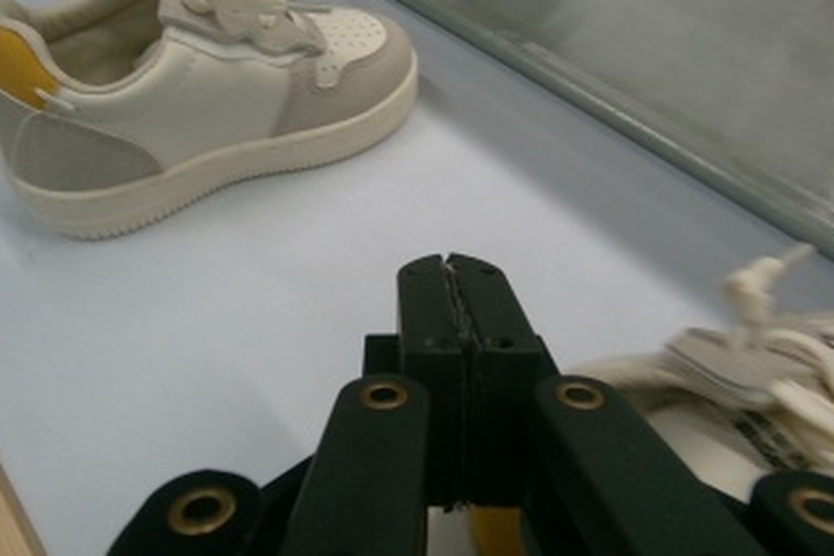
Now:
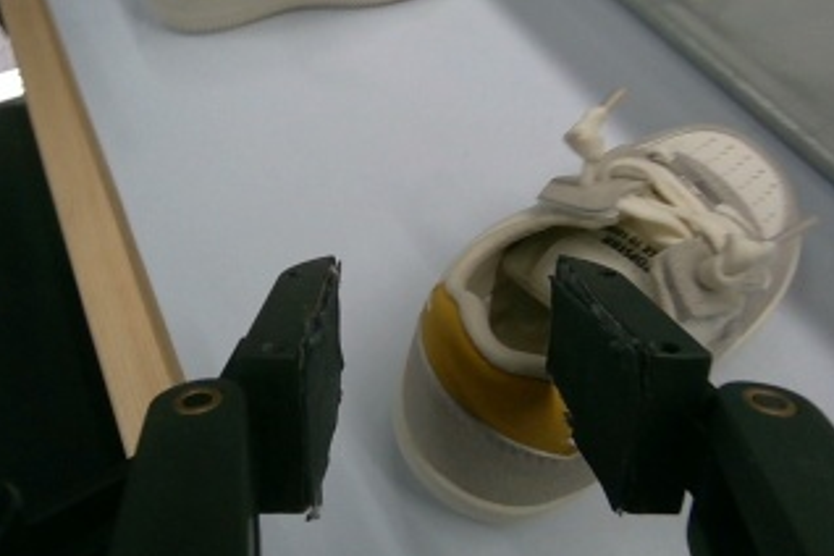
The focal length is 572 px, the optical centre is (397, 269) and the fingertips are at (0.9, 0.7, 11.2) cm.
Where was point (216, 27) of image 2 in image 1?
[133, 226]
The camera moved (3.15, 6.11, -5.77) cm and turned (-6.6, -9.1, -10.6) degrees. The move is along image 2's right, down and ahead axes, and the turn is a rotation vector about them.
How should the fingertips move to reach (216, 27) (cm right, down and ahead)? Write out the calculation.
Same point in image 1: (133, 226)
Lens distortion: small
Without the rotation = (133, 226) rotated by (6.6, 9.1, 10.6) degrees = (250, 125)
Shift in y = 125 - 27 = 98 px
Pixels from centre = 125 - 269 = -144 px
Depth = (focal length * move down - pixels from centre * move ahead) / shift = (572 * 6.11 - (-144) * (-5.77)) / 98 = (3494.92 - 830.88) / 98 = 2664.04 / 98 = 27.2 cm
Right of the camera = (x - centre x) * depth / focal length = (216 - 397) * 27.2 / 572 = -8.6 cm
Down from the camera = (y - centre y) * depth / focal length = (27 - 269) * 27.2 / 572 = -11.5 cm
From the fingertips = (right, down, depth) - fingertips = (-8.6, -11.5, 27.2) - (0.9, 0.7, 11.2) = (-9.5, -12.2, 16.0) cm
Between the fingers? no
